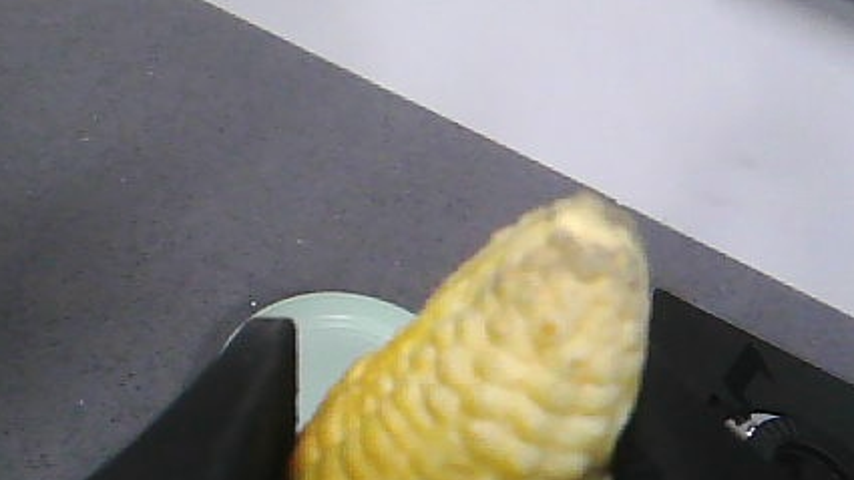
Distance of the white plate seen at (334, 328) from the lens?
75.4 centimeters
